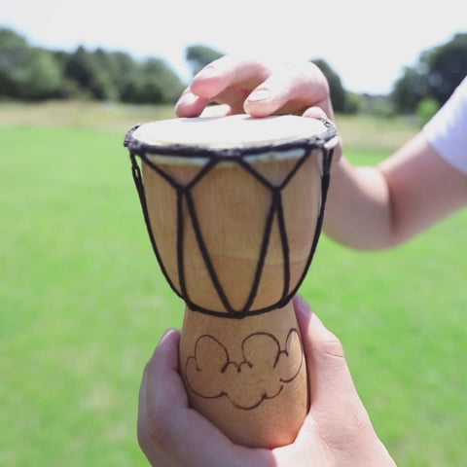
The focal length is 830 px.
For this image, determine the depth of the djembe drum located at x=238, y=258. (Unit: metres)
Roughly 0.474 metres.
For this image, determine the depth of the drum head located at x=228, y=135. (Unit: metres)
Roughly 0.457 metres.
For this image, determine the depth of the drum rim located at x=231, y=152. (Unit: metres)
Roughly 0.443 metres.
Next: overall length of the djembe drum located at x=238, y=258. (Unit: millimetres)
It's about 189 millimetres long.
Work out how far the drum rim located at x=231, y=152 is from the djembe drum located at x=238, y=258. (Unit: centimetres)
approx 6.5 centimetres
